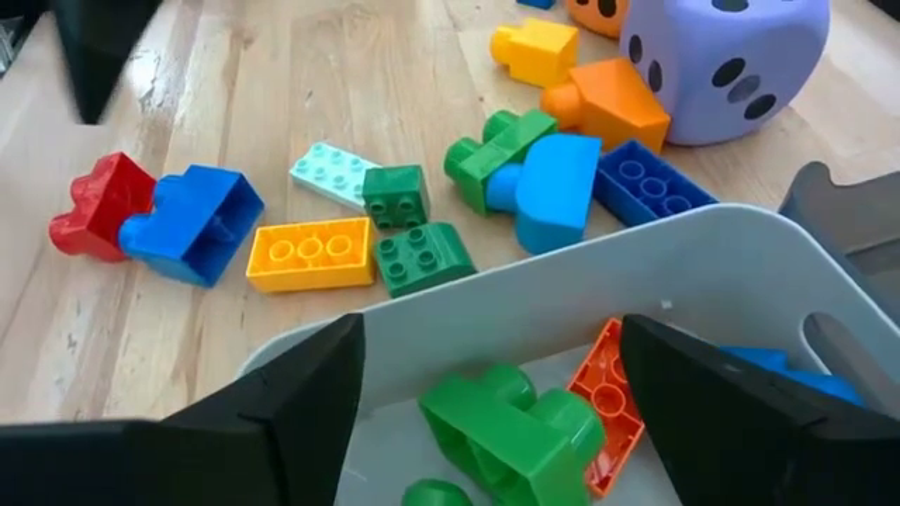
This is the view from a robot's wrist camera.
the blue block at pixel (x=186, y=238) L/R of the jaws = left
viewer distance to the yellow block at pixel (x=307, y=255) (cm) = 24.7
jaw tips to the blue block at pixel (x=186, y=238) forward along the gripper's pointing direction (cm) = 13.4
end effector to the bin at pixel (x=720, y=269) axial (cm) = 6.6
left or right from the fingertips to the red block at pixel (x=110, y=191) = left
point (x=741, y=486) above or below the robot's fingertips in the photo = below
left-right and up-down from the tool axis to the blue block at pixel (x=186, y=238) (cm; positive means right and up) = [-15.4, -2.1]
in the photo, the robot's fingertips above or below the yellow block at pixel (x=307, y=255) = below
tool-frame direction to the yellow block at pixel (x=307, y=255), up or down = down
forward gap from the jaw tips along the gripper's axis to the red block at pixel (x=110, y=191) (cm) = 17.4
